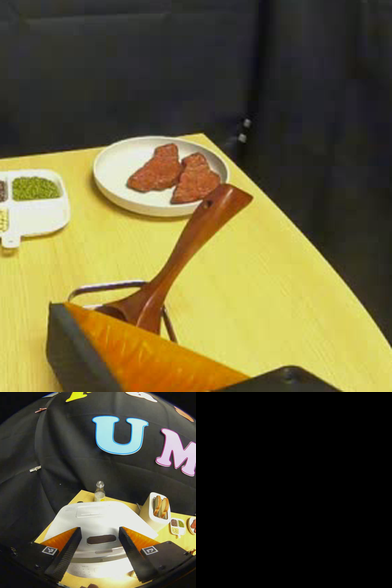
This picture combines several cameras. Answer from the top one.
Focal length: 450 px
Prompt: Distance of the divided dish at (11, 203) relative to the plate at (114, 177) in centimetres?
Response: approximately 16.5 centimetres

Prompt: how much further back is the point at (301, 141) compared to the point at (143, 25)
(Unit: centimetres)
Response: approximately 18.0 centimetres

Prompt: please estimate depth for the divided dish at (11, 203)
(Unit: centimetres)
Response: approximately 55.7 centimetres

